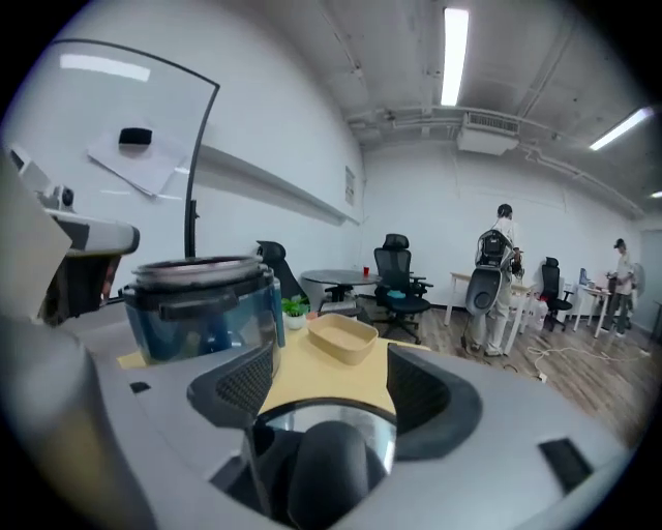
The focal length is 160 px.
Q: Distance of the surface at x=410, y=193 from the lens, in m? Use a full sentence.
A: Measured from the camera, the surface at x=410, y=193 is 2.43 meters away.
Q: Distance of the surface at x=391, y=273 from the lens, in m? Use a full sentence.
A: Measured from the camera, the surface at x=391, y=273 is 1.82 meters away.
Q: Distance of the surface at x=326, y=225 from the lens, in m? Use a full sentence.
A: Measured from the camera, the surface at x=326, y=225 is 1.97 meters away.
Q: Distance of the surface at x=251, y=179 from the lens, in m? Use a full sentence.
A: Measured from the camera, the surface at x=251, y=179 is 0.95 meters away.
